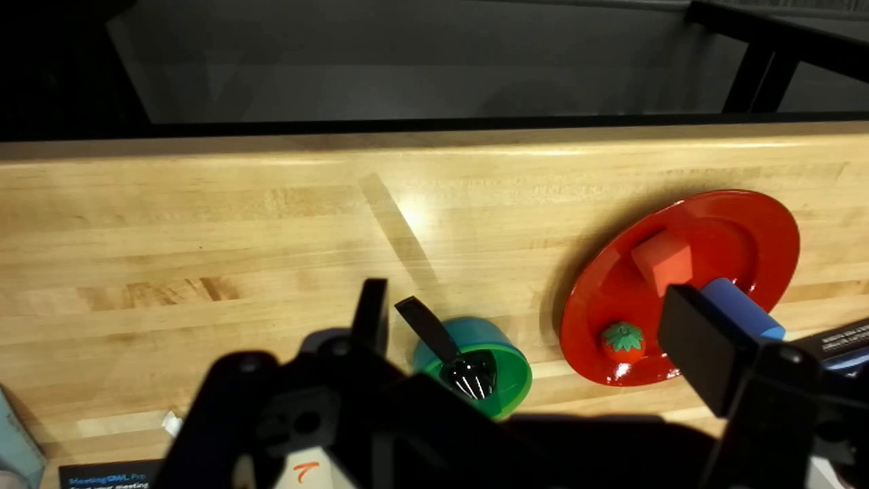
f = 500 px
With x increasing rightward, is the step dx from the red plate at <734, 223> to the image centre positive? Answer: no
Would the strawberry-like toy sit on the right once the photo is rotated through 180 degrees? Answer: no
